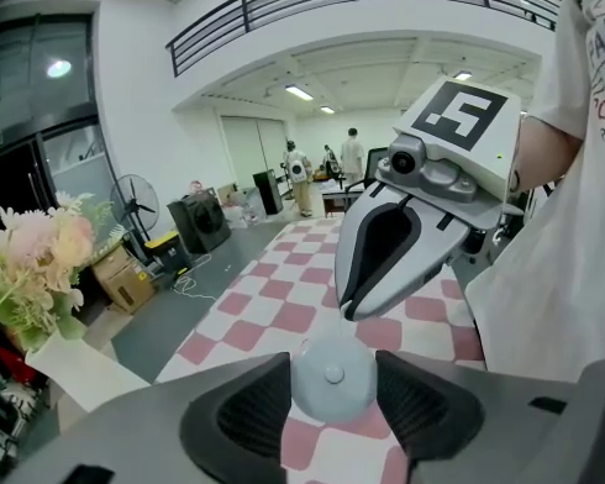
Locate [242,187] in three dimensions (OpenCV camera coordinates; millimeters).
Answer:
(-1486, -1360, 4558)

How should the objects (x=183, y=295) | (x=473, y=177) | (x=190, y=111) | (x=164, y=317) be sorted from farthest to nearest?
(x=190, y=111) → (x=183, y=295) → (x=164, y=317) → (x=473, y=177)

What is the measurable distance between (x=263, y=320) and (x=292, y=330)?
0.243ft

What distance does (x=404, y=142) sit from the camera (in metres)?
0.111

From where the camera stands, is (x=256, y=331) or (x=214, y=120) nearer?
(x=256, y=331)

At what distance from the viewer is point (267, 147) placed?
5430 millimetres

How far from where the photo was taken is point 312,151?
665.4 cm

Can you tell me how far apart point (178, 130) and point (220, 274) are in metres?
2.729

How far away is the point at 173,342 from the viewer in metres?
1.322

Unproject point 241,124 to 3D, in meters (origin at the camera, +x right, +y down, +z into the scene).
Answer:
(-1.608, -3.000, 4.388)

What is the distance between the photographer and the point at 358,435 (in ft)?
0.514

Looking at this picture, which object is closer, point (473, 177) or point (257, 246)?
point (473, 177)

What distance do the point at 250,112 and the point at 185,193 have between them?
2.978 metres

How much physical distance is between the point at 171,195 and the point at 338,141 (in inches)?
222.07

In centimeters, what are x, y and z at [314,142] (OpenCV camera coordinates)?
(34.9, -365.8, 650.8)

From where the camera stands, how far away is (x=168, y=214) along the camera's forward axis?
273.3 centimetres

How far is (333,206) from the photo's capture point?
2710mm

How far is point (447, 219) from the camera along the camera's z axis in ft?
0.335

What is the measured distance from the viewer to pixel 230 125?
4059mm

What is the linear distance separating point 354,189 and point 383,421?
2.200m

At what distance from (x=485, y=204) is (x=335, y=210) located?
2705mm

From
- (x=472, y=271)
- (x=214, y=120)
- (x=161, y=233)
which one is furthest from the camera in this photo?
(x=214, y=120)

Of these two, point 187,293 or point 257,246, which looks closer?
point 187,293
